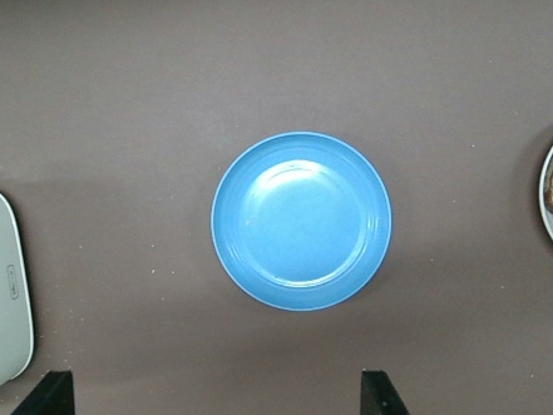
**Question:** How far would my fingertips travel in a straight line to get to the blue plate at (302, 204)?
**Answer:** approx. 39.8 cm

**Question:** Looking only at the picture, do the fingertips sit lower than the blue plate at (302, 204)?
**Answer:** yes

